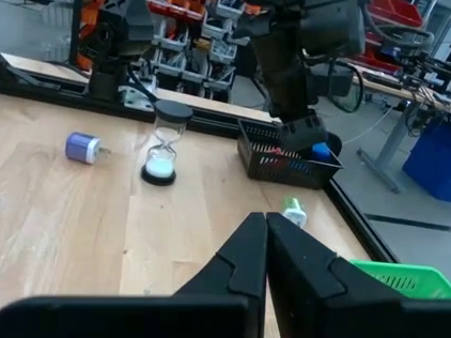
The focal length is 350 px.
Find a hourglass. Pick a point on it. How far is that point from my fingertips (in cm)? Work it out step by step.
Where the fingertips would meet: at (263, 225), depth ~ 10.9 cm
Hourglass: at (172, 112), depth ~ 40.4 cm
Ahead = object depth - fingertip depth = 40.4 - 10.9 = 29.5 cm
Right of the fingertips ~ -7.8 cm
Down from the fingertips ~ -8.1 cm
Total distance = sqrt(ahead**2 + right**2 + down**2) = sqrt(29.5**2 + (-7.8)**2 + (-8.1)**2) = 31.6 cm
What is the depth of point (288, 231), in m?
0.089
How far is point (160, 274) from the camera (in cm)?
31.9
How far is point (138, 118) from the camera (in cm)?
57.9
